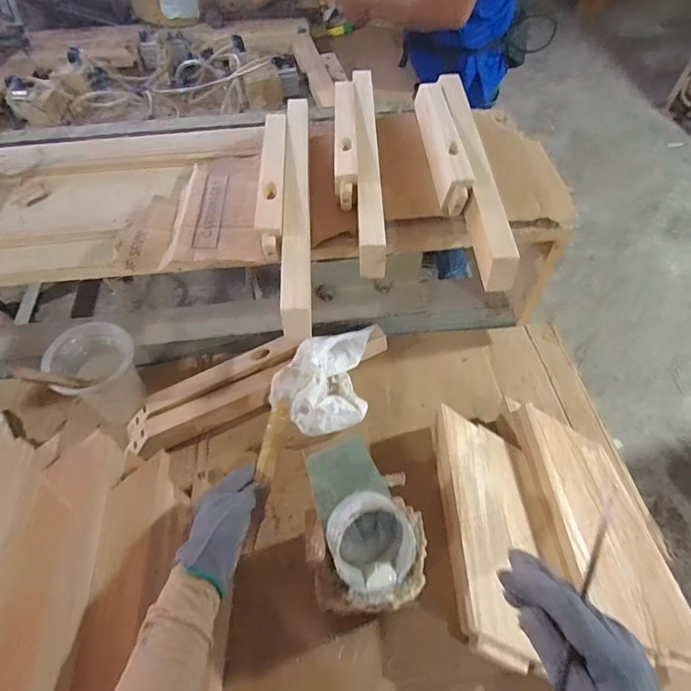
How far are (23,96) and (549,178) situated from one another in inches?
49.46

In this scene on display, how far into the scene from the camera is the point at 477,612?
1.657ft

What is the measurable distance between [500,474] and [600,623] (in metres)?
0.305

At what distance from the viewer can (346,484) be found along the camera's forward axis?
0.482m

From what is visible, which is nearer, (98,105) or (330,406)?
(330,406)

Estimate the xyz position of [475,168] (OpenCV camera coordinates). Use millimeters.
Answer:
(165, -224, 574)

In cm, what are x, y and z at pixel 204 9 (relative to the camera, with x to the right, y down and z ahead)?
(-42.6, -101.4, 136.7)

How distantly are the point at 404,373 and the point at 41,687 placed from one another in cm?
58.6

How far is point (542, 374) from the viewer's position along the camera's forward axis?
773mm

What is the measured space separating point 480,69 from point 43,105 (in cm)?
110.4

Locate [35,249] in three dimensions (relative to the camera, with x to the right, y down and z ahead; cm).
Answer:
(-43.0, -13.4, 62.9)

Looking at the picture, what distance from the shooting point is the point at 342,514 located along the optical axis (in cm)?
46.3

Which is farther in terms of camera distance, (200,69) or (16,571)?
(200,69)

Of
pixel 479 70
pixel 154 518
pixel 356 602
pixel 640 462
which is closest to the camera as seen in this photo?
pixel 356 602

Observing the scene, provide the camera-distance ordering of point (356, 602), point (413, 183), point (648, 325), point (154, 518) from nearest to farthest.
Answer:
1. point (356, 602)
2. point (154, 518)
3. point (413, 183)
4. point (648, 325)

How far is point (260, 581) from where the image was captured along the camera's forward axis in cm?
59.8

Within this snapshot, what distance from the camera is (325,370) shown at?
727 millimetres

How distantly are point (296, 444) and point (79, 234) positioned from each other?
1.430 ft

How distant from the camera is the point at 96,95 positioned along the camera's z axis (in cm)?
121.3

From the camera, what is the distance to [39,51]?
1331 mm

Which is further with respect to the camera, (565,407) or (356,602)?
(565,407)

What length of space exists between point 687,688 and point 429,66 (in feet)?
4.508

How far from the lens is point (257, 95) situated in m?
1.174
